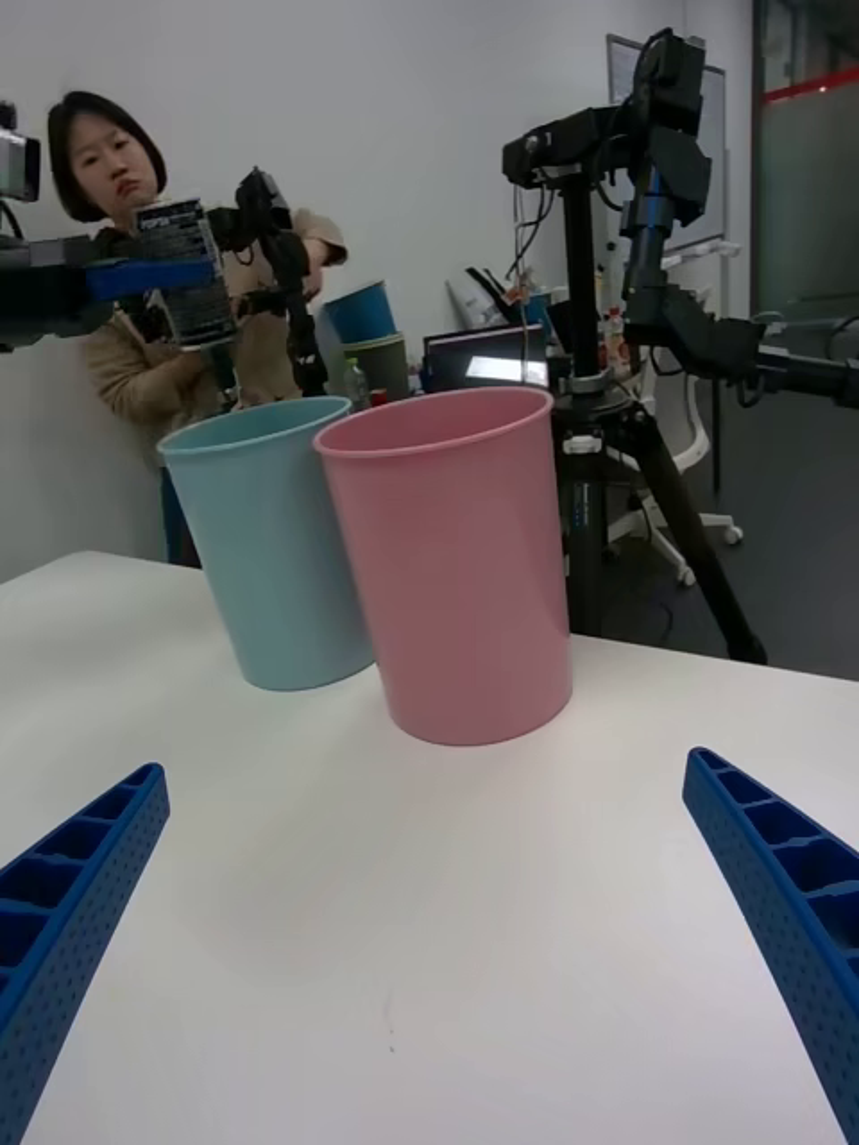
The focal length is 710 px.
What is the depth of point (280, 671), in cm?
59.3
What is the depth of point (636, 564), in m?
2.43
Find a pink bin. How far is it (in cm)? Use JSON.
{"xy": [451, 534], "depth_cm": 42.1}
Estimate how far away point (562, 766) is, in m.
0.45
